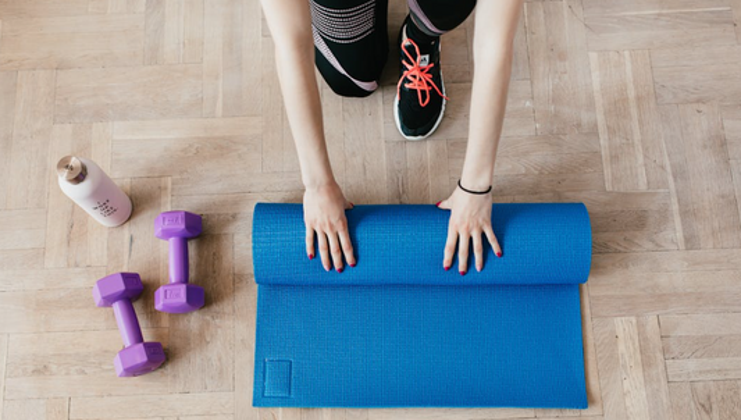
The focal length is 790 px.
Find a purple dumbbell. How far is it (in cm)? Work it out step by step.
Position in the image: (128, 324)
Edges: (113, 274), (143, 373)
Span in the image = √((143 - 113)² + (373 - 274)²) = 103 px
True span ≈ 18.7 cm
Depth = focal length × true span / span in the image = 790 × 18.7 / 103 = 143.4 cm
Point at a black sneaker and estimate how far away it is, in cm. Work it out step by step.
Position in the image: (419, 89)
Edges: (408, 22), (419, 139)
Span in the image = √((419 - 408)² + (139 - 22)²) = 118 px
True span ≈ 22.8 cm
Depth = focal length × true span / span in the image = 790 × 22.8 / 118 = 152.6 cm
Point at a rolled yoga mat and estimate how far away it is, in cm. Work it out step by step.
Position in the image: (421, 312)
Edges: (257, 317), (577, 306)
Span in the image = √((577 - 257)² + (317 - 306)²) = 320 px
True span ≈ 58.0 cm
Depth = focal length × true span / span in the image = 790 × 58.0 / 320 = 143.2 cm
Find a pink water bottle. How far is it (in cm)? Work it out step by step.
Position in the image: (93, 191)
Edges: (60, 160), (125, 220)
Span in the image = √((125 - 60)² + (220 - 160)²) = 88 px
True span ≈ 15.8 cm
Depth = focal length × true span / span in the image = 790 × 15.8 / 88 = 141.8 cm
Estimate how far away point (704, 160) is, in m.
1.57
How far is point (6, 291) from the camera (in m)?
1.51
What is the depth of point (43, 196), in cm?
156.2
